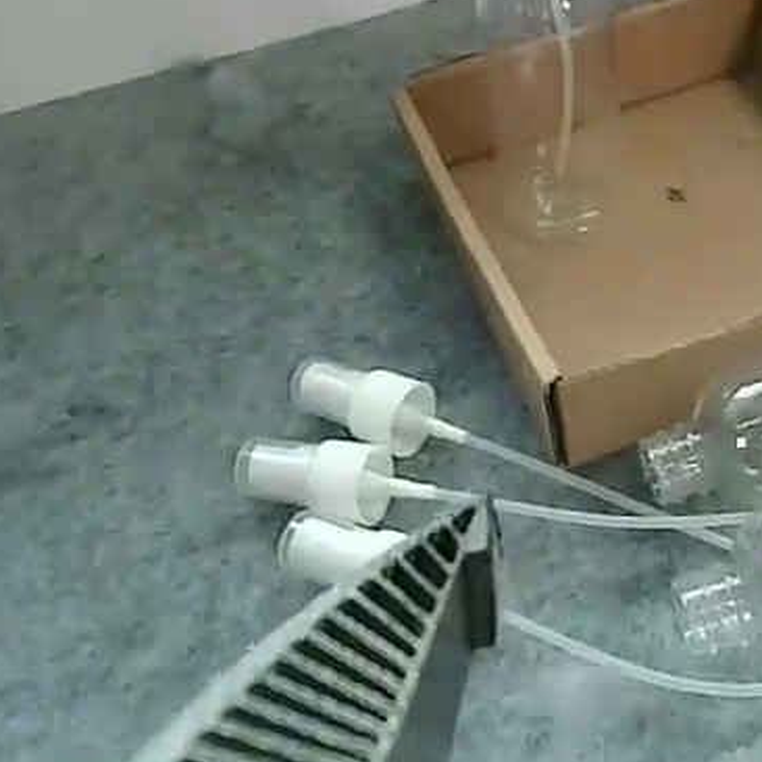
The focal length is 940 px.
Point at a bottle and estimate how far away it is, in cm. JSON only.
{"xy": [546, 9], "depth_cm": 27.3}
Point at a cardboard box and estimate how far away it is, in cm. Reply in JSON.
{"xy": [740, 242], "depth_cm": 32.1}
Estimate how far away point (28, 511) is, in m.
0.28
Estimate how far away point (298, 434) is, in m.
0.29
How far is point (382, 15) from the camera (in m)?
0.44
